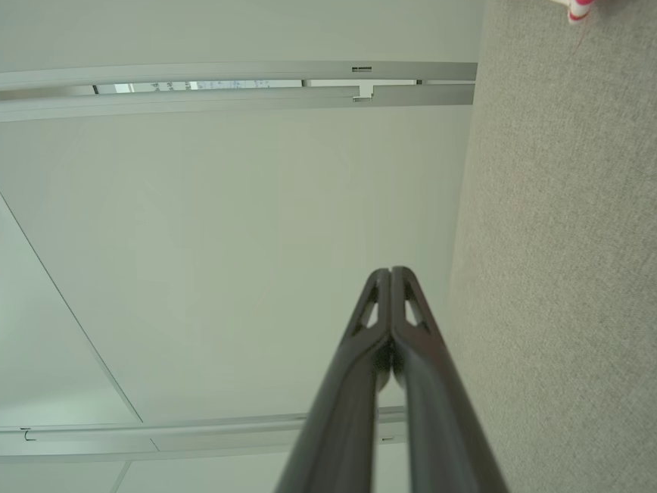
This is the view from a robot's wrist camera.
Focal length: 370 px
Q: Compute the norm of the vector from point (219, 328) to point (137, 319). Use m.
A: 0.215 meters.
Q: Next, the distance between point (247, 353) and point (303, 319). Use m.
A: 0.212 meters.
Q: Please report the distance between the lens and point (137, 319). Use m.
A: 1.058 meters.
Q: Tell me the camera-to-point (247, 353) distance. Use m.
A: 1.107 meters.
